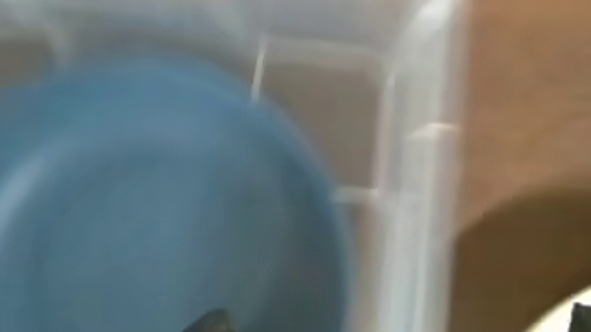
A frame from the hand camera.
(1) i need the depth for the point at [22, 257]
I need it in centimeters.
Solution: 32.2
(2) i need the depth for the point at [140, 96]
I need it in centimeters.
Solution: 31.0
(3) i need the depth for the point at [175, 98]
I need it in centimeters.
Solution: 31.1
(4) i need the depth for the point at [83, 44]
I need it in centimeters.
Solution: 35.7
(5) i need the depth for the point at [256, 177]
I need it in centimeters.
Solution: 33.3
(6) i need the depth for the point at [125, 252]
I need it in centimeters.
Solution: 33.7
